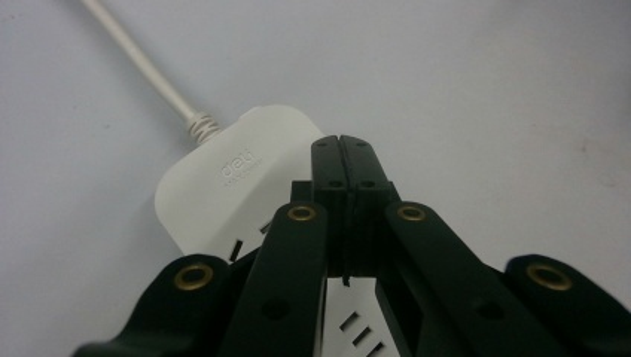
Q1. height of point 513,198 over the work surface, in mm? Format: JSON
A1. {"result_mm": 0}

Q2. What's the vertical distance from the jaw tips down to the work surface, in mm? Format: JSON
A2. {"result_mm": 41}

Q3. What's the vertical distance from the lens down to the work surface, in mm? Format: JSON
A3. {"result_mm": 146}

